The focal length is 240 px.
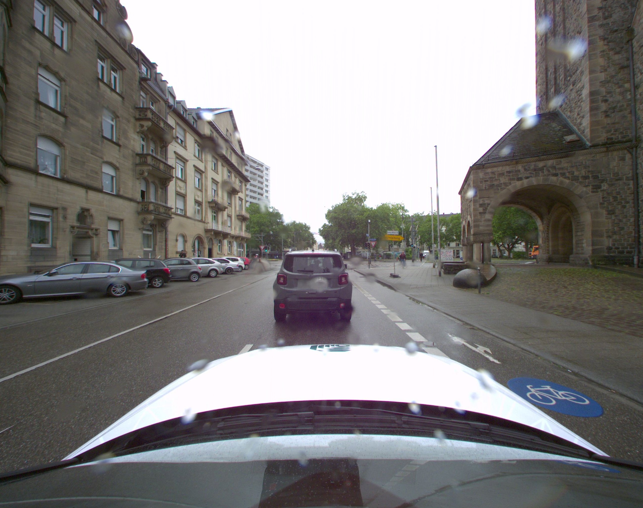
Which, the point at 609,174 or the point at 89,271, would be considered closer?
the point at 89,271

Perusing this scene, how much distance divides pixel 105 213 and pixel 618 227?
29.9m

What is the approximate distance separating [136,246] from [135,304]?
1303 cm

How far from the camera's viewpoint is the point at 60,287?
29.0 ft

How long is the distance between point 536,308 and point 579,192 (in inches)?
452

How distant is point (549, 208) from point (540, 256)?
388cm

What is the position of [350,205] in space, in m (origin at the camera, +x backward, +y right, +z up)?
(-71.34, 8.63, 14.18)

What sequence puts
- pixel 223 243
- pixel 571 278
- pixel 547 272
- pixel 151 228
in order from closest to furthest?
pixel 571 278 → pixel 547 272 → pixel 151 228 → pixel 223 243

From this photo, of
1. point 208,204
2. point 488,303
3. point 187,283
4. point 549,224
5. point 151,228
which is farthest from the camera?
point 208,204

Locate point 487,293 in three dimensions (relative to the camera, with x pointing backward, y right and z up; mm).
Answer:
(-8553, 5913, -1389)

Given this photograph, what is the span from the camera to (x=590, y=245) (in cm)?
1273

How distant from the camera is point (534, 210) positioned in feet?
60.1

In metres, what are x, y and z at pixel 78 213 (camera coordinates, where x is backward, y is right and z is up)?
(-14.61, -14.33, 2.37)

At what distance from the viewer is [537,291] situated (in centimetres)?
826

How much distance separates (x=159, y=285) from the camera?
12684 millimetres

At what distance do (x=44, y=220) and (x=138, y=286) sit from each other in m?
7.91

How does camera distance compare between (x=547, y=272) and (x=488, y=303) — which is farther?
(x=547, y=272)

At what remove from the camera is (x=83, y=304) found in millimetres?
8529

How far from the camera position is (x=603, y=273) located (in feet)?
34.7

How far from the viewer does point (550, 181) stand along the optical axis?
43.8 ft

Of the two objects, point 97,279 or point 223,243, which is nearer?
point 97,279

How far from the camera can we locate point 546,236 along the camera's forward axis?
17801mm

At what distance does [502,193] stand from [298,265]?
15.1 m
